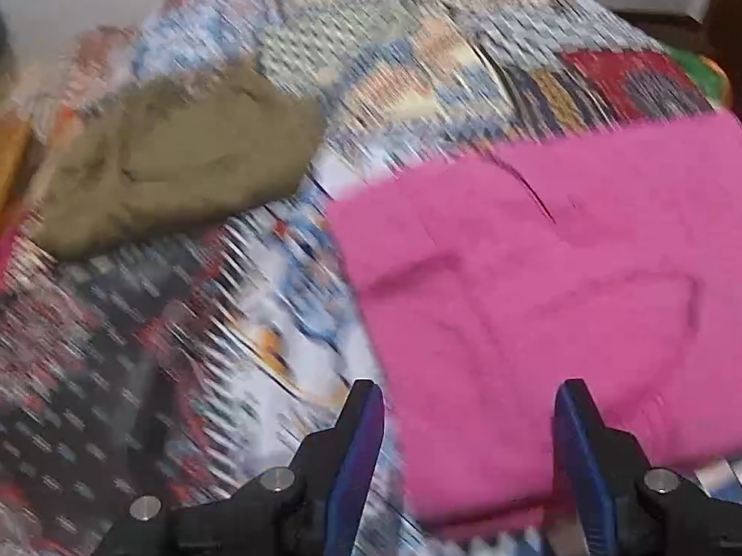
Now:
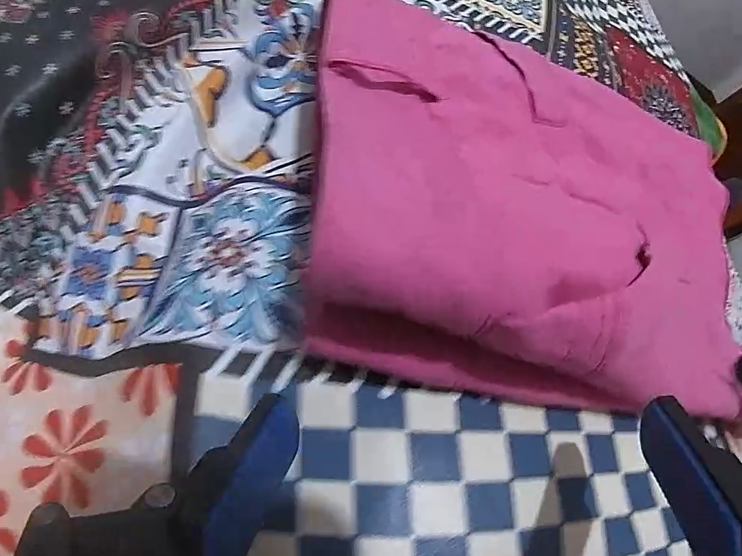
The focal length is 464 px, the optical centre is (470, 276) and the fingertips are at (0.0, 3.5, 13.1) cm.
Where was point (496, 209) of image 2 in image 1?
[546, 357]
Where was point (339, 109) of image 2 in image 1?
[385, 328]
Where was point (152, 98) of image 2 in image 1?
[225, 370]
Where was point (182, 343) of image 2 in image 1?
out of view
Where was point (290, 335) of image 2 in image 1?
[431, 535]
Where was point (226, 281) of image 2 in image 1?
[370, 509]
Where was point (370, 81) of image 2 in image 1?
[399, 279]
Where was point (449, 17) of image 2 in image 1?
[427, 149]
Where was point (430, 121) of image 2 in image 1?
[465, 287]
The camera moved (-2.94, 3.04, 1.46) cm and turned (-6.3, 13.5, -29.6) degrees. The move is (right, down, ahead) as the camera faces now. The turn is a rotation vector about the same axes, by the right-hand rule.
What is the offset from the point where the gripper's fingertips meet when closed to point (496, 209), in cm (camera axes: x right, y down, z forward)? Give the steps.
Same point in image 1: (546, 357)
Lens distortion: small
With the camera's turn undone = (546, 357) rotated by (6.3, -13.5, 29.6) degrees = (404, 306)
Parallax in y = 306 - 209 = 97 px
Pixels from centre = 306 - 276 = 30 px
Depth = (focal length * move down - pixels from centre * move ahead) / parallax = (464 * 3.04 - 30 * 1.46) / 97 = (1410.56 - 43.8) / 97 = 1366.76 / 97 = 14.1 cm
Right of the camera = (x - centre x) * depth / focal length = (496 - 470) * 14.1 / 464 = 0.8 cm
Down from the camera = (y - centre y) * depth / focal length = (209 - 276) * 14.1 / 464 = -2.0 cm
Offset = (right, down, depth) - fingertips = (0.8, -2.0, 14.1) - (0.0, 3.5, 13.1) = (0.8, -5.5, 1.0) cm
Is that point where the fingertips would close? no
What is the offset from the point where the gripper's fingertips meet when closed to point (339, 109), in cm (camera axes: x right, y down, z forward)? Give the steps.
Same point in image 1: (385, 328)
Lens distortion: too large to triangulate
Depth by eye ~ 14.2 cm
Right of the camera ~ -4.3 cm
Down from the camera ~ -5.5 cm
Offset = (right, down, depth) - fingertips = (-4.3, -5.5, 14.2) - (0.0, 3.5, 13.1) = (-4.3, -9.0, 1.1) cm
Is that point where the fingertips would close? no
